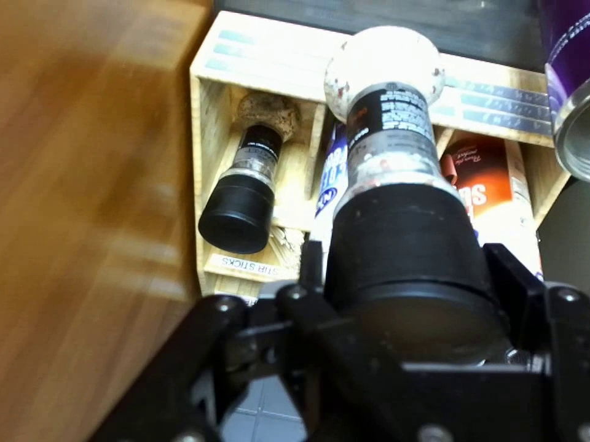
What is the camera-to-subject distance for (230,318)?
0.110 metres

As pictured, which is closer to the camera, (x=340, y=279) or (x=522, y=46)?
(x=340, y=279)

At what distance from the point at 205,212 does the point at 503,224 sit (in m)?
0.231

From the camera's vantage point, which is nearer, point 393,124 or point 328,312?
point 328,312

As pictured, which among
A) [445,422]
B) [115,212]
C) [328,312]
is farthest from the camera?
[115,212]

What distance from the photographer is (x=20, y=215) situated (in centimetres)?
18.7

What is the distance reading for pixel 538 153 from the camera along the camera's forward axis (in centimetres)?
37.3

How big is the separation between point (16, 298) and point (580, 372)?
204mm

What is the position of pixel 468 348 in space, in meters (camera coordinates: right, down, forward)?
(0.050, 0.037, 0.128)

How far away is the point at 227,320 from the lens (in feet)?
0.359

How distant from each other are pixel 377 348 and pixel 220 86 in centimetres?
36.4

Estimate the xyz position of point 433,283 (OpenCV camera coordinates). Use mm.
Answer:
(38, 17, 120)

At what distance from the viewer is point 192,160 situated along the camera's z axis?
0.415m

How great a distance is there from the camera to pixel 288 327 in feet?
0.368

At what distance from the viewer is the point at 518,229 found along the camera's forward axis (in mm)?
326

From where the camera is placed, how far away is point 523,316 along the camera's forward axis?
0.425 ft

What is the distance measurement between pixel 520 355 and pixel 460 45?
0.314 m

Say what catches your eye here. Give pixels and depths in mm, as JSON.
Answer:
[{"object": "wooden cabinet panel", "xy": [64, 153], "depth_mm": 209}, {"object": "wooden tray", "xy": [265, 45], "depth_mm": 360}, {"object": "similar black-capped shaker", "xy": [247, 196], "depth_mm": 375}, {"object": "salt shaker", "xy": [394, 137], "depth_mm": 176}]
